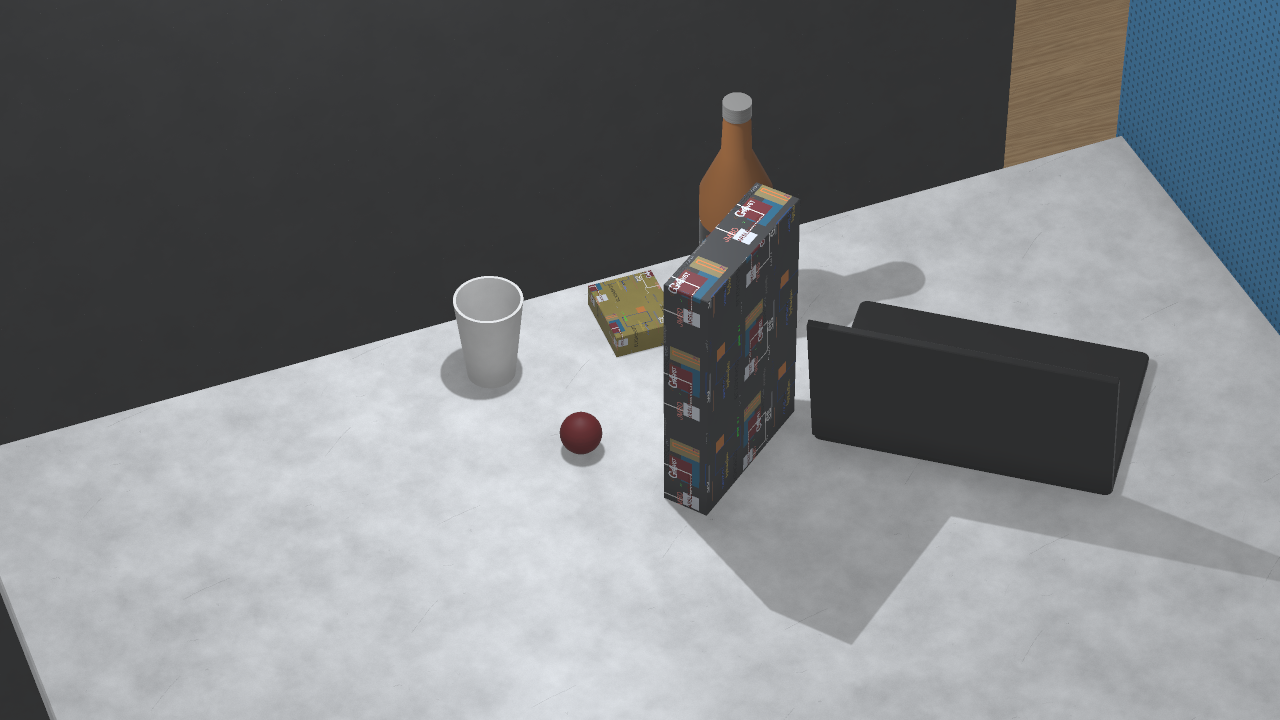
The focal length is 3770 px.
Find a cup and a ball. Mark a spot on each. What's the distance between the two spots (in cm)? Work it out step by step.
Cup: at (489, 328), depth: about 387.2 cm
Ball: at (580, 433), depth: about 383.9 cm
Offset across the image: about 14.2 cm
Depth offset = 387.2 - 383.9 = 3.3 cm
Distance = sqrt(offset across the image^2 + depth offset^2) = sqrt(14.2^2 + 3.3^2) = 14.6 cm
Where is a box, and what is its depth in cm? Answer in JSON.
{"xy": [629, 312], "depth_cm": 398.5}
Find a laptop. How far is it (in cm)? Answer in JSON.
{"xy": [975, 395], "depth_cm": 373.8}
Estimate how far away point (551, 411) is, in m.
3.92
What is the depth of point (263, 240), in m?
4.25
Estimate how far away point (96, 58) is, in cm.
399.8
